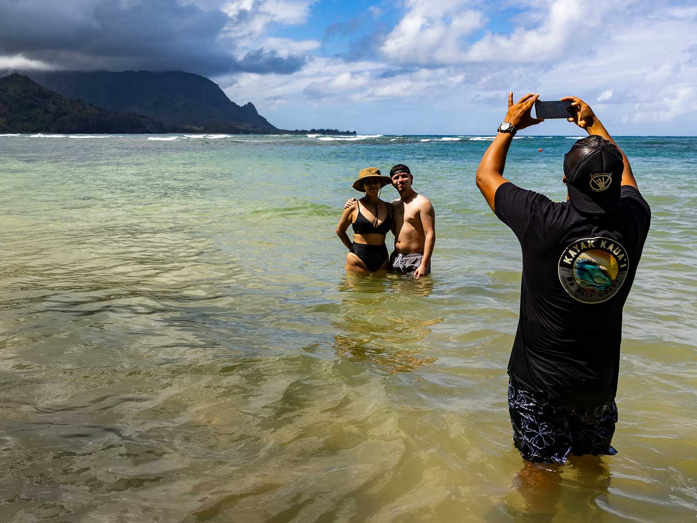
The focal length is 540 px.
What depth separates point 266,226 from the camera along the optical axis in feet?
38.2

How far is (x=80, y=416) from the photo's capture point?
11.2 feet

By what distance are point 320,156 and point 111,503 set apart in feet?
125

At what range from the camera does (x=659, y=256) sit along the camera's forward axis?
8070 mm

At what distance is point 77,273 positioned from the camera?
7.16 m

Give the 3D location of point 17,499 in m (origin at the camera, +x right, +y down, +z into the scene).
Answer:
(-1.56, 1.12, 2.59)

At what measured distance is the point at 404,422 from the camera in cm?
355

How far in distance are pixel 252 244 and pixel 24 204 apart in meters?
7.62

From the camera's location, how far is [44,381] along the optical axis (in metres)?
3.91

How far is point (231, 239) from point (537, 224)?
829 cm

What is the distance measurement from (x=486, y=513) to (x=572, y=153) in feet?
5.78

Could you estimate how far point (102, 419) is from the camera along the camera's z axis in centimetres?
341

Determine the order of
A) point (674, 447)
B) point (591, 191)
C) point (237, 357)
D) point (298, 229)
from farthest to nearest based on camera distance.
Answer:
point (298, 229), point (237, 357), point (674, 447), point (591, 191)

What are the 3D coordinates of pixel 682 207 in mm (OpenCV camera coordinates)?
(8153, -1329, 12927)

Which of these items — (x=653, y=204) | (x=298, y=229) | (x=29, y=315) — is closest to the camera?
(x=29, y=315)

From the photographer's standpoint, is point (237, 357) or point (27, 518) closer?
point (27, 518)

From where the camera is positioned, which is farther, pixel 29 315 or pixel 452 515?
pixel 29 315

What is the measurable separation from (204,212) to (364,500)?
1121 cm

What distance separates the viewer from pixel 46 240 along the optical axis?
30.9ft

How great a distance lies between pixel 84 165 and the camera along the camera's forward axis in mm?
26757

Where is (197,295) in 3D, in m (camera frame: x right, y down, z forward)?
(-1.79, 0.40, 6.44)

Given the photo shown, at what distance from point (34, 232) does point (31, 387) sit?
7395mm
